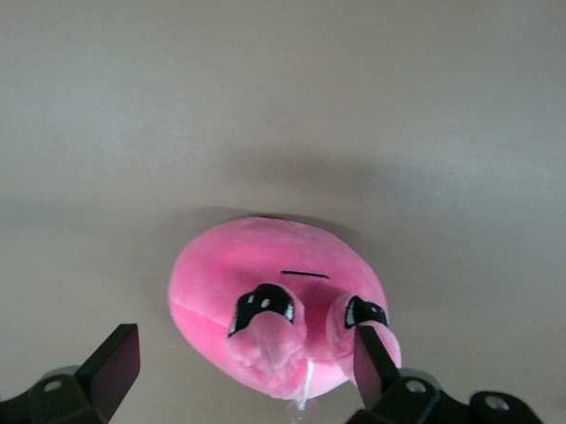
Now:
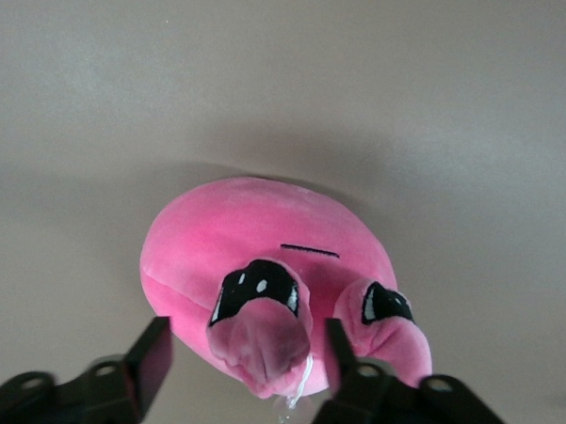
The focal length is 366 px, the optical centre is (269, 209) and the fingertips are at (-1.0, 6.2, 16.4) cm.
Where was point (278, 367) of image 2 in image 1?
[280, 361]
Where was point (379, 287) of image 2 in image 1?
[358, 299]
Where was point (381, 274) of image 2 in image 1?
[366, 290]
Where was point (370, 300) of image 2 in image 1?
[351, 310]
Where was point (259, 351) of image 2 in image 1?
[265, 351]
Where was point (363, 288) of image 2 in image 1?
[345, 301]
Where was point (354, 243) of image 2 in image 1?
[341, 266]
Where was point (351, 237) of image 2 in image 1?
[339, 261]
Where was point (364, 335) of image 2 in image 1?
[347, 336]
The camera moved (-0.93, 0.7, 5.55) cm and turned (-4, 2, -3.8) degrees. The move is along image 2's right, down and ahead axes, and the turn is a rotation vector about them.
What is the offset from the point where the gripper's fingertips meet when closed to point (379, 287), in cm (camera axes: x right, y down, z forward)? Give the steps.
In image 1: (358, 299)
Lens distortion: small
With the camera's turn undone = (358, 299) rotated by (4, -2, 3.8) degrees = (338, 277)
Shift in x = 338 - 379 = -41 px
Pixels from centre = 338 - 269 = 69 px
Depth = (focal length × move right - pixels from centre × move ahead) / shift = (366 × (-0.93) - 69 × 5.55) / (-41) = (-340.38 - 382.95) / (-41) = -723.33 / (-41) = 17.6 cm
Right of the camera = (x - centre x) × depth / focal length = (379 - 269) × 17.6 / 366 = 5.3 cm
Down from the camera = (y - centre y) × depth / focal length = (287 - 209) × 17.6 / 366 = 3.8 cm
From the fingertips = (right, down, depth) - fingertips = (5.3, 3.8, 17.6) - (-1.0, 6.2, 16.4) = (6.3, -2.4, 1.2) cm
Between the fingers? no
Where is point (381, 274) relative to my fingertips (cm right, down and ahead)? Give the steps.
In image 1: (366, 290)
Lens distortion: small
With the camera's turn undone = (366, 290) rotated by (4, -2, 3.8) degrees = (347, 269)
Shift in x = 347 - 381 = -34 px
Pixels from centre = 347 - 269 = 78 px
Depth = (focal length × move right - pixels from centre × move ahead) / shift = (366 × (-0.93) - 78 × 5.55) / (-34) = (-340.38 - 432.9) / (-34) = -773.28 / (-34) = 22.7 cm
Right of the camera = (x - centre x) × depth / focal length = (381 - 269) × 22.7 / 366 = 6.9 cm
Down from the camera = (y - centre y) × depth / focal length = (274 - 209) × 22.7 / 366 = 4.0 cm
From the fingertips = (right, down, depth) - fingertips = (6.9, 4.0, 22.7) - (-1.0, 6.2, 16.4) = (7.9, -2.2, 6.3) cm
Between the fingers? no
